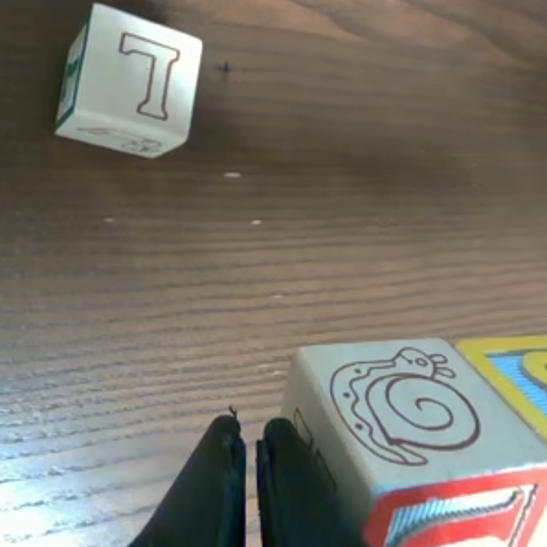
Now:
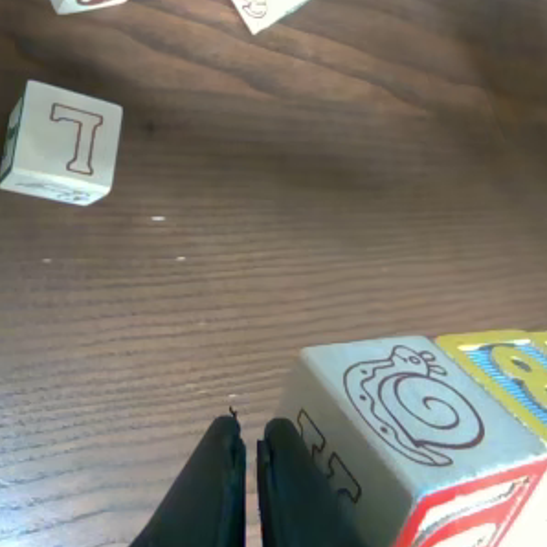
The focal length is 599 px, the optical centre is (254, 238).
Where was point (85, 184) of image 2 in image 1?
[157, 131]
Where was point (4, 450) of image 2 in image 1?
[59, 434]
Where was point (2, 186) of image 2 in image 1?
[60, 132]
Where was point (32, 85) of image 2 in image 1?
[98, 10]
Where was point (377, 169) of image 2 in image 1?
[473, 128]
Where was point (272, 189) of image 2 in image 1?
[359, 147]
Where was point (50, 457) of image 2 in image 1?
[110, 443]
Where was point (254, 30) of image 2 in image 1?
out of view
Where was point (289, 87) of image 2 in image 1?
[380, 28]
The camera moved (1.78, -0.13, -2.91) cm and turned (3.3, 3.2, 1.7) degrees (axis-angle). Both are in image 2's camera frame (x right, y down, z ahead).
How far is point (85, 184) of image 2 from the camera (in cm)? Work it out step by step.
Match in image 1: (157, 131)
Lens distortion: small
Without the rotation = (157, 131) rotated by (-3.3, -3.2, -1.7) degrees = (121, 169)
Shift in x = 121 - 85 = 36 px
Pixels from centre = 121 - 254 = -133 px
Depth = (focal length * move right - pixels from centre * move ahead) / shift = (599 * 1.78 - (-133) * (-2.91)) / 36 = (1066.22 - 387.03) / 36 = 679.19 / 36 = 18.9 cm
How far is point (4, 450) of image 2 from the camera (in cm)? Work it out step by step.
Match in image 1: (59, 434)
Lens distortion: small
Without the rotation = (59, 434) rotated by (-3.3, -3.2, -1.7) degrees = (23, 484)
Shift in y = 484 - 450 = 34 px
Pixels from centre = 484 - 238 = 246 px
Depth = (focal length * move down - pixels from centre * move ahead) / shift = (599 * (-0.13) - 246 * (-2.91)) / 34 = (-77.87 - (-715.86)) / 34 = 637.99 / 34 = 18.8 cm
